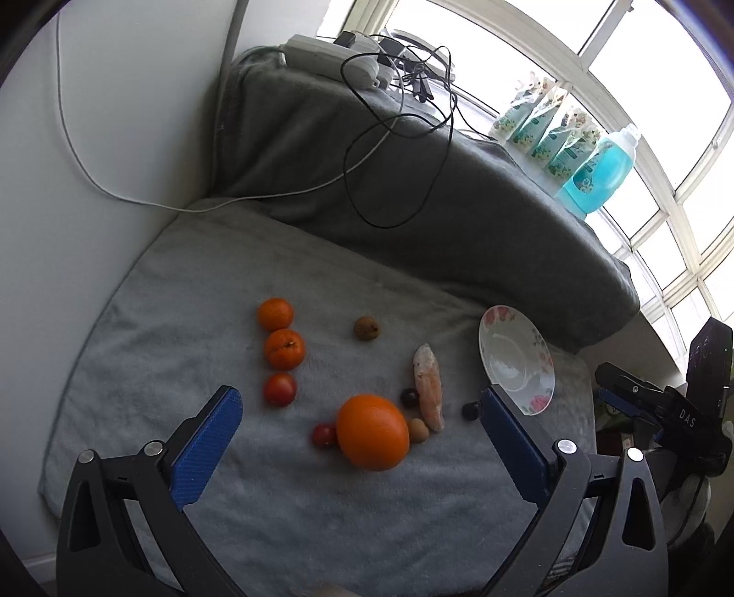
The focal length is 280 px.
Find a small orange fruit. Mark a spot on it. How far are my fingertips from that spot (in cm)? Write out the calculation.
Where the fingertips would meet: at (361, 378), depth ≈ 13.1 cm
Small orange fruit: at (276, 312), depth ≈ 27.6 cm
Forward = object depth − fingertip depth = 27.6 − 13.1 = 14.5 cm
Right of the fingertips ≈ -8.6 cm
Down from the fingertips ≈ -2.8 cm
Distance = √(forward² + right² + down²) = √(14.5² + (-8.6)² + (-2.8)²) = 17.1 cm
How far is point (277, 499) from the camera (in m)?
0.20
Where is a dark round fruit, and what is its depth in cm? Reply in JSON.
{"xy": [408, 397], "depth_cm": 29.6}
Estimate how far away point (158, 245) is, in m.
0.28
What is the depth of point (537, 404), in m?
0.34
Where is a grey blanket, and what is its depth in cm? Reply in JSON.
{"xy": [289, 519], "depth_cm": 19.4}
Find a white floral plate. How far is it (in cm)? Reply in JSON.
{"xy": [516, 357], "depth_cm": 40.7}
